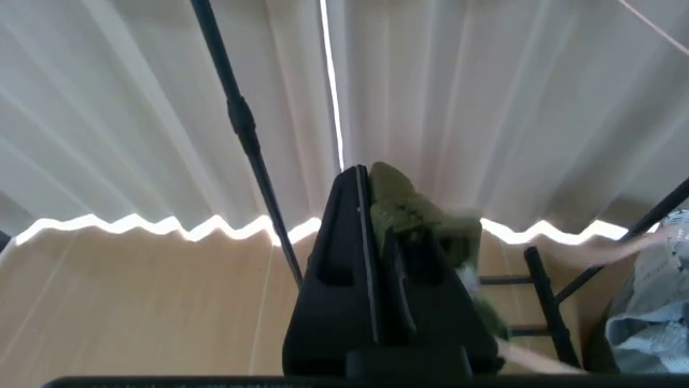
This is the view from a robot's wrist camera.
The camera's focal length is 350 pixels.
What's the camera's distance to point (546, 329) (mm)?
Roughly 1046mm
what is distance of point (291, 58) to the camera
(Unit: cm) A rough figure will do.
Roughly 77cm
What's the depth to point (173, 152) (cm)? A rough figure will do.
Roughly 105cm
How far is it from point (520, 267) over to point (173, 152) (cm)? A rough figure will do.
Roughly 117cm
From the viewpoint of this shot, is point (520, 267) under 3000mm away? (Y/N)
Y
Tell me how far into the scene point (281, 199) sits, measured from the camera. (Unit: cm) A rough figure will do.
Roughly 117cm
